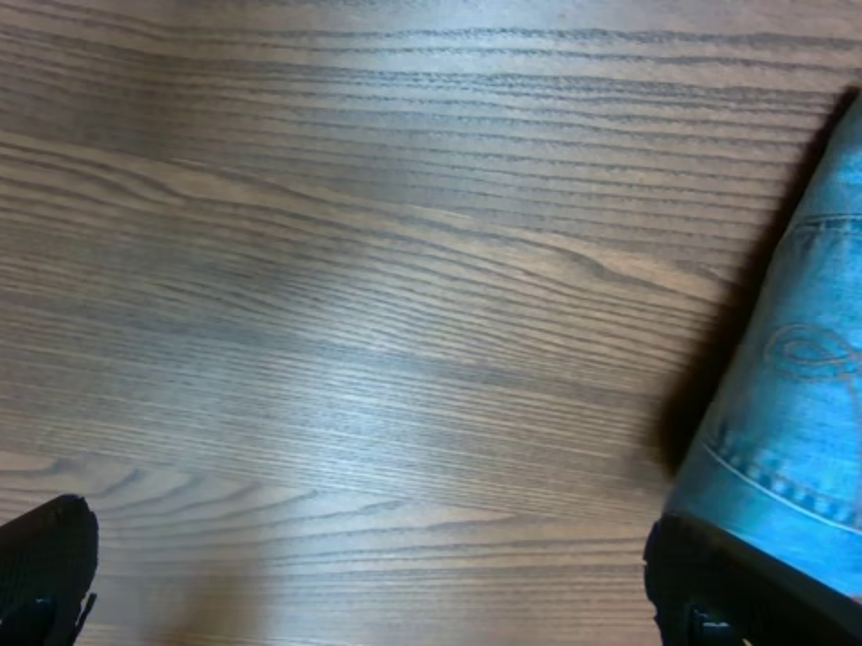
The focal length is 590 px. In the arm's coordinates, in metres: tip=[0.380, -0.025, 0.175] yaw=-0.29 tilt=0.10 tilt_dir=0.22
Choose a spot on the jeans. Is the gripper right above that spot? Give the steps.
Jeans: pixel (814, 472)
Where the gripper would land: (338, 238)
Gap right in the image ≈ 0.211 m
Gap up in the image ≈ -0.095 m
Image right, in the arm's axes = (cos(yaw), sin(yaw)) = (cos(-0.29), sin(-0.29)) = (0.958, -0.286)
Image up, in the arm's axes = (-sin(yaw), cos(yaw)) = (0.286, 0.958)
Move = gap right × image right + gap up × image up = 0.211 × (0.958, -0.286) + (-0.095) × (0.286, 0.958) = (0.175, -0.151) m
Goal = tip + move = (0.380, -0.025) + (0.175, -0.151) = (0.555, -0.176) m
Length of the move = √(0.175² + (-0.151)²) = 0.231 m
Lined up (within 0.02 m)? 0.231 ≥ 0.02, so no
